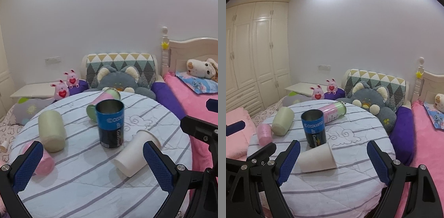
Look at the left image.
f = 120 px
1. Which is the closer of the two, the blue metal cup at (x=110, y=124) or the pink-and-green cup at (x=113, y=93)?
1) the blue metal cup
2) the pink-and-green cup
1) the blue metal cup
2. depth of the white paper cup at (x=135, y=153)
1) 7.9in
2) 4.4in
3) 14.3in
1) 7.9in
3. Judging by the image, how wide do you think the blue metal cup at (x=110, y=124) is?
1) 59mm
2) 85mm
1) 59mm
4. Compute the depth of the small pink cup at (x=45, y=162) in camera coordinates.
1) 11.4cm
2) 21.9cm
2) 21.9cm
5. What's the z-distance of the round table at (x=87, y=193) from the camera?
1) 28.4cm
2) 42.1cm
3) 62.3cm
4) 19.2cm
4) 19.2cm
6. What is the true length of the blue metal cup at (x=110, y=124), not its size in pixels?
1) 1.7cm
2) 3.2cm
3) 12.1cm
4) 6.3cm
3) 12.1cm
